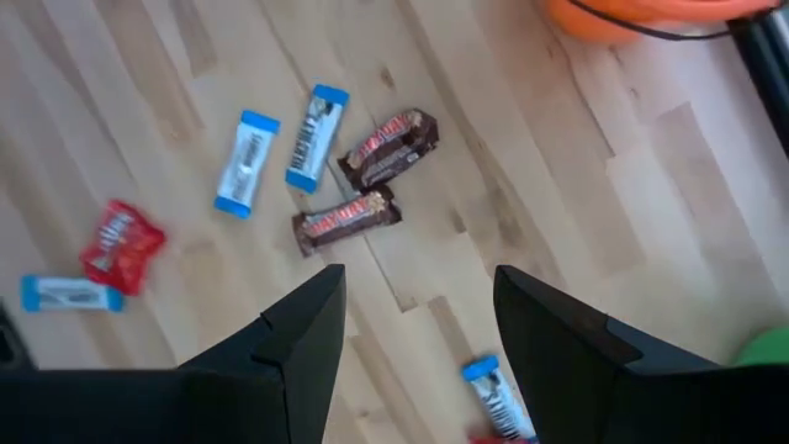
(1) How big is the sideways gap from the hand to the red packet at [127, 242], and which way?
1: right: 25.5 centimeters 2: left: 25.5 centimeters
Solution: 2
(2) How much farther forward along the gripper's axis is the red packet at [127, 242] than the fingertips?
1: 24.0 centimeters 2: 5.9 centimeters 3: 11.9 centimeters 4: 2.9 centimeters
Solution: 1
